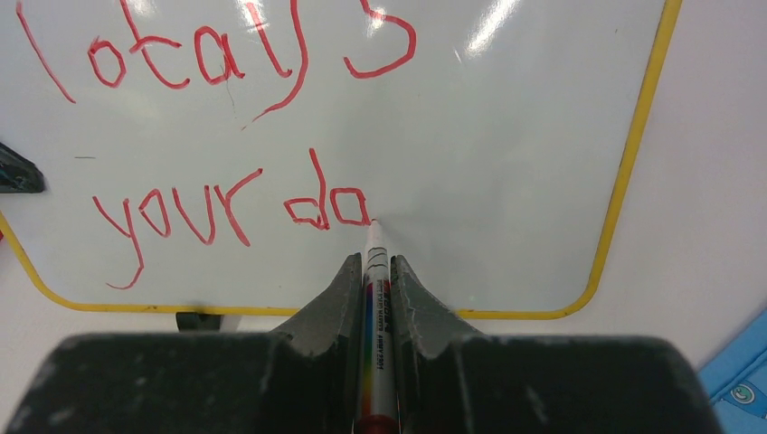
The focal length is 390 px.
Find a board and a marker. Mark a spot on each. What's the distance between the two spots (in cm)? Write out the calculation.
Board: at (232, 126), depth ≈ 19.1 cm
Marker: at (376, 415), depth ≈ 7.9 cm
Difference across the image ≈ 11.2 cm
Depth difference = 19.1 - 7.9 = 11.2 cm
Distance = √(difference across the image² + depth difference²) = √(11.2² + 11.2²) = 15.8 cm
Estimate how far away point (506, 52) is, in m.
0.17
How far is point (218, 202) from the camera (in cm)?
21.3
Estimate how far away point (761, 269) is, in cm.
27.0
